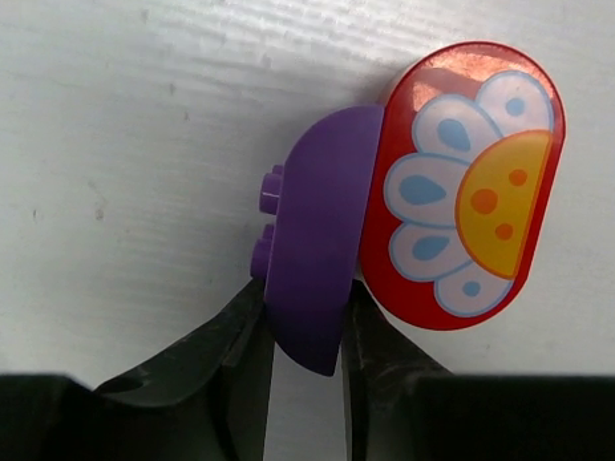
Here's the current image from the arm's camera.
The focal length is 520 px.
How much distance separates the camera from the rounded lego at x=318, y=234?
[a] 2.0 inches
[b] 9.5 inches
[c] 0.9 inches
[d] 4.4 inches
[d]
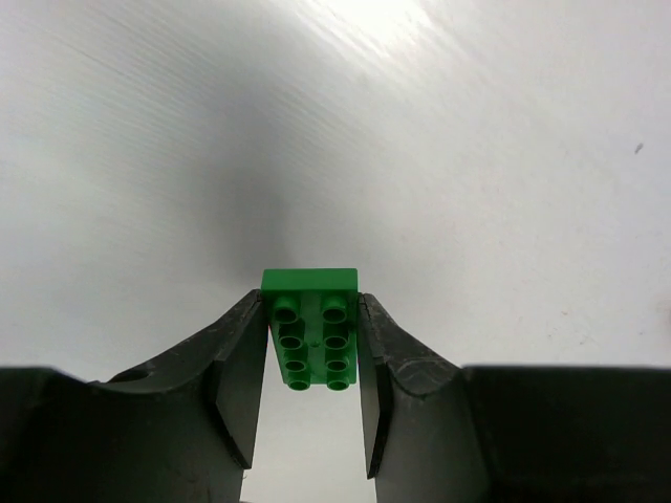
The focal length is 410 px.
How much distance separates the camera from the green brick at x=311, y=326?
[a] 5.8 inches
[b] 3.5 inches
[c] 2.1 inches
[a]
